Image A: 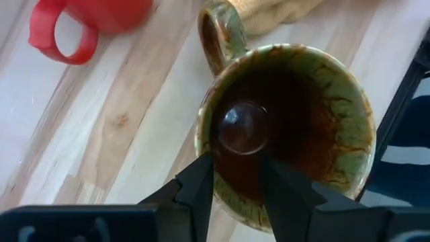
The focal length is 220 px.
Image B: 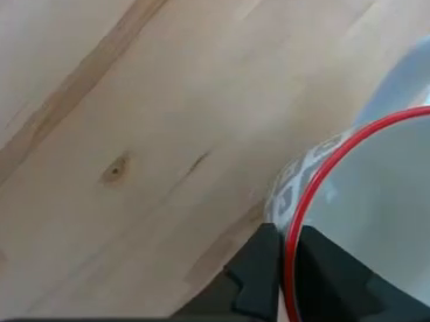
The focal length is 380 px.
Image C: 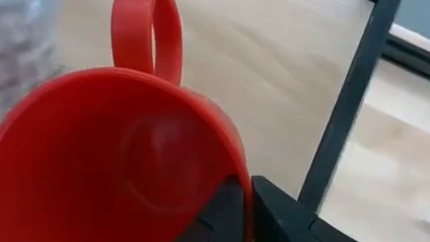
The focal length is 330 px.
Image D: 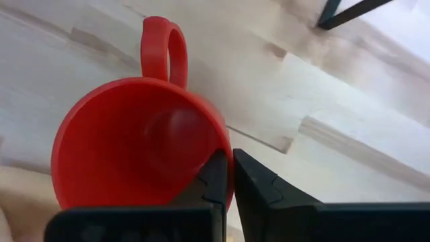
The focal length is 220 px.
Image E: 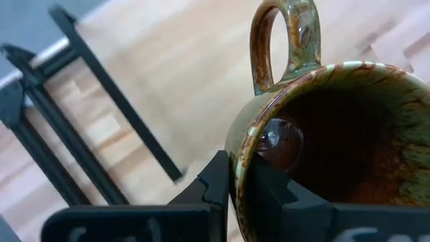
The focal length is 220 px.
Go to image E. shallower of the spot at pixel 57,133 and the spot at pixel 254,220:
spot at pixel 254,220
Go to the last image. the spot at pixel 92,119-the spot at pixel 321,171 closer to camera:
spot at pixel 321,171
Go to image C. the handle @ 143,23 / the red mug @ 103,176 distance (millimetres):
72
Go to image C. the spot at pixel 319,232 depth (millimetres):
66
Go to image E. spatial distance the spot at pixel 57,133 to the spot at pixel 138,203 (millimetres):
189
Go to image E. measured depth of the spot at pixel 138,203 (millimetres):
391
